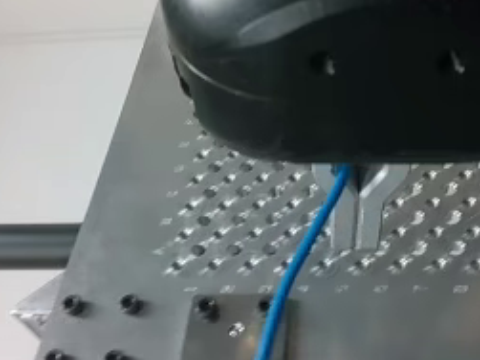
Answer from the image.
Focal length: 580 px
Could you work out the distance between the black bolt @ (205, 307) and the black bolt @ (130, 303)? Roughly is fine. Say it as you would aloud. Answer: Four centimetres
